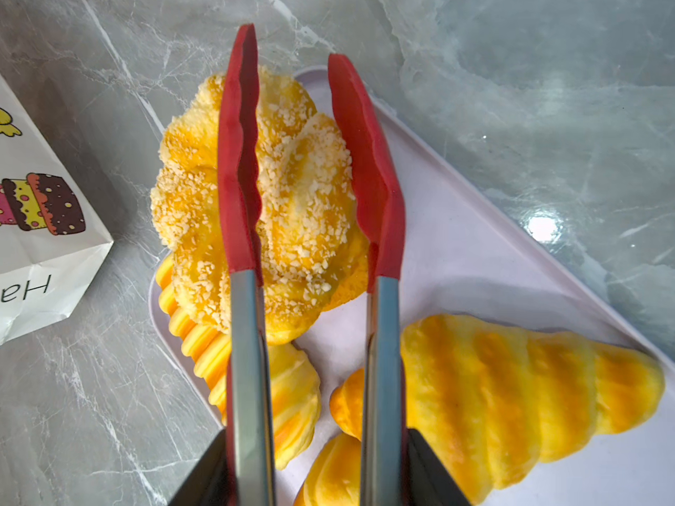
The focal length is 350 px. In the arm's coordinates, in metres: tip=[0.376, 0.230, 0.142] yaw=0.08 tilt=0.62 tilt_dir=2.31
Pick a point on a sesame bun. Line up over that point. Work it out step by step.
Sesame bun: pixel (300, 199)
Going straight down, the gripper lands at: (322, 447)
Error right in the picture: about -0.030 m
Error up in the picture: about 0.070 m
Picture right, in the arm's axes = (cos(yaw), sin(yaw)) = (cos(0.08), sin(0.08)) = (0.997, 0.080)
Picture up, in the arm's axes = (-sin(yaw), cos(yaw)) = (-0.080, 0.997)
Move = error right * picture right + error up * picture up = -0.030 * (0.997, 0.080) + 0.070 * (-0.080, 0.997) = (-0.036, 0.067) m
Goal = tip + move = (0.376, 0.230) + (-0.036, 0.067) = (0.340, 0.297) m
Distance to move = sqrt((-0.036)^2 + 0.067^2) = 0.076 m
Already lined up (within 0.02 m)? 0.076 >= 0.02, so no
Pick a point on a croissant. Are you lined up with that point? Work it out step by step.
Croissant: pixel (525, 391)
Going straight down, the gripper lands at: (322, 447)
Error right in the picture: about 0.058 m
Error up in the picture: about -0.007 m (measured in the arm's xy plane; from this camera angle, the point appears above the landing spot)
Picture right, in the arm's axes = (cos(yaw), sin(yaw)) = (cos(0.08), sin(0.08)) = (0.997, 0.080)
Picture up, in the arm's axes = (-sin(yaw), cos(yaw)) = (-0.080, 0.997)
Move = error right * picture right + error up * picture up = 0.058 * (0.997, 0.080) + (-0.007) * (-0.080, 0.997) = (0.058, -0.002) m
Goal = tip + move = (0.376, 0.230) + (0.058, -0.002) = (0.434, 0.228) m
Distance to move = sqrt(0.058^2 + (-0.002)^2) = 0.058 m
Lined up (within 0.02 m)? 0.058 >= 0.02, so no
